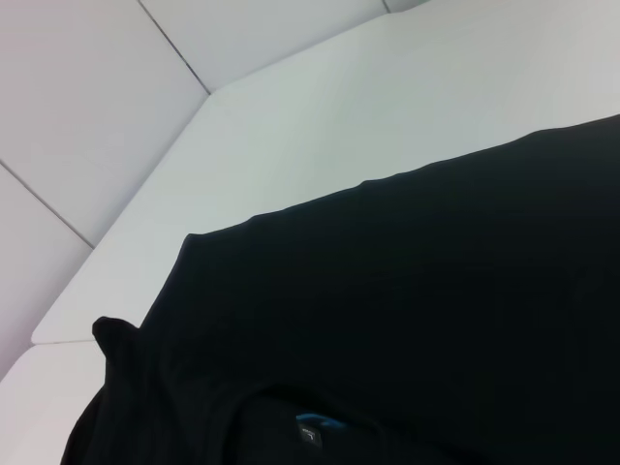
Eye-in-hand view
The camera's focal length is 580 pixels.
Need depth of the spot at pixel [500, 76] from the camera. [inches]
24.0 inches
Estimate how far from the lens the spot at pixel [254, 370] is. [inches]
18.8 inches
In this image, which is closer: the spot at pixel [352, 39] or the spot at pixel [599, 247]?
the spot at pixel [599, 247]
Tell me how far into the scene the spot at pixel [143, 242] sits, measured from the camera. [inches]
32.2 inches
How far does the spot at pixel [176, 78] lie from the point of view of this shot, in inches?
42.6 inches
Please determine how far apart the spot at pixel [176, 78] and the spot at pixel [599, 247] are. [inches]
34.5 inches
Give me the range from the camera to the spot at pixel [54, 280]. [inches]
34.5 inches
